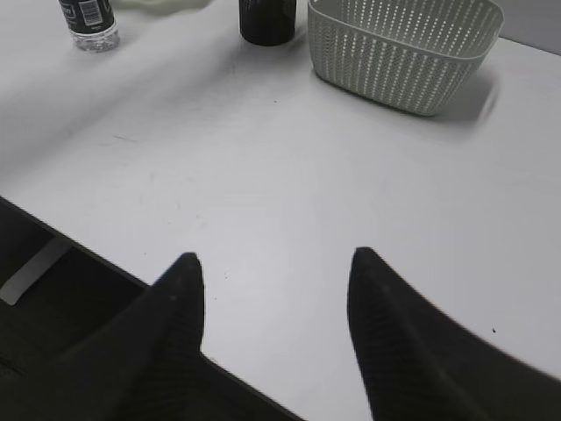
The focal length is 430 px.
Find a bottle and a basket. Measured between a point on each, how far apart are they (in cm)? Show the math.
Bottle: at (88, 21), depth ≈ 52.9 cm
Basket: at (399, 57), depth ≈ 44.5 cm
Offset across the image ≈ 36.3 cm
Depth offset = 52.9 - 44.5 = 8.4 cm
Straight-line distance = √(offset across the image² + depth offset²) = √(36.3² + 8.4²) = 37.3 cm
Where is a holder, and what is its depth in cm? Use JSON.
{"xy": [267, 21], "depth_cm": 56.1}
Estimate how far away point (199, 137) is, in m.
0.47
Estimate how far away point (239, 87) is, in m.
0.53
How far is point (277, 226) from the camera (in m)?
0.40
